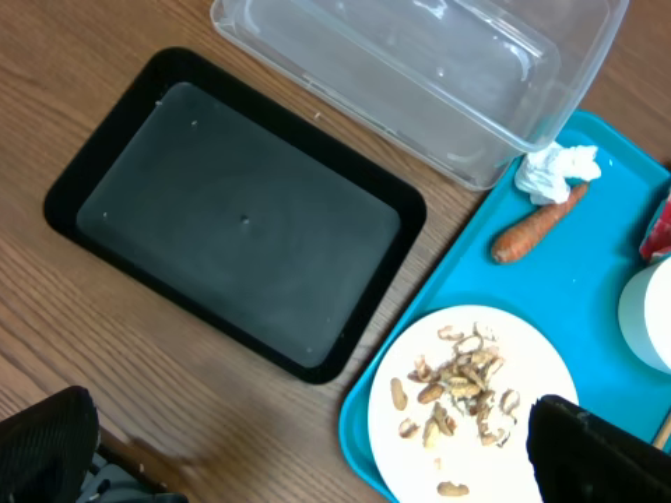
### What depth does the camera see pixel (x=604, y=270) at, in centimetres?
About 44.9 centimetres

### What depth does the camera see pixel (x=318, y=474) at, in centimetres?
About 37.1 centimetres

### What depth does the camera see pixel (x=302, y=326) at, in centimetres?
About 38.9 centimetres

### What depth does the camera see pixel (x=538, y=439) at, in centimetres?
About 9.4 centimetres

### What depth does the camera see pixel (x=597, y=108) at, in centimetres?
About 48.3 centimetres

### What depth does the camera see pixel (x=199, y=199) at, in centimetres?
About 39.2 centimetres

